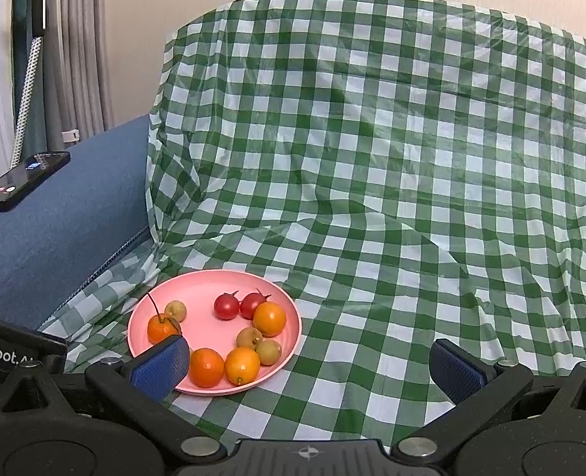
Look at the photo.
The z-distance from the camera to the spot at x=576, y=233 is 20.6 inches.
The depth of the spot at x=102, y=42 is 36.0 inches.
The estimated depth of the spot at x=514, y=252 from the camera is 21.2 inches.
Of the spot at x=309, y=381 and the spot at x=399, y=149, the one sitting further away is the spot at x=399, y=149.
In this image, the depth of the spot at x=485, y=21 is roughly 22.6 inches.
